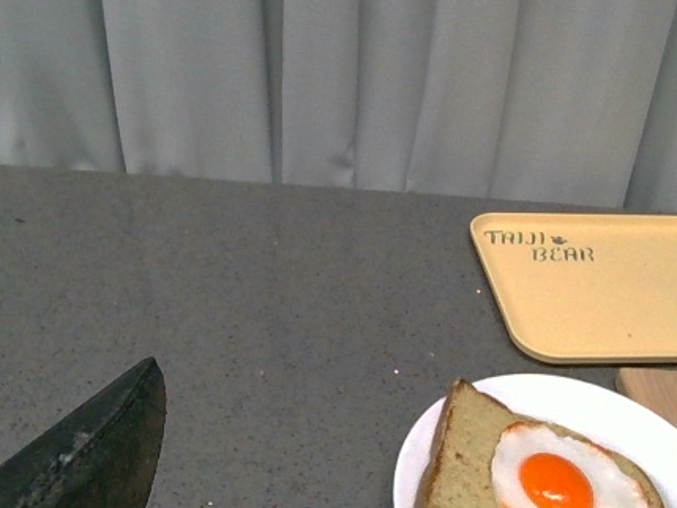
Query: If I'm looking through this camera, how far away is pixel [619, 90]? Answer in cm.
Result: 65.0 centimetres
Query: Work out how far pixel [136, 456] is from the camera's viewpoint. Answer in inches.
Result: 3.4 inches
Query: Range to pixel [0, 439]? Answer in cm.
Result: 41.2 centimetres
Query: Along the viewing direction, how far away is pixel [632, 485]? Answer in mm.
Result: 350 millimetres
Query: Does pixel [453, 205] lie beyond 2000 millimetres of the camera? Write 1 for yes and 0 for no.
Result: 0
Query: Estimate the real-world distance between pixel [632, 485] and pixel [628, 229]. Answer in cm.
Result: 39.8 centimetres
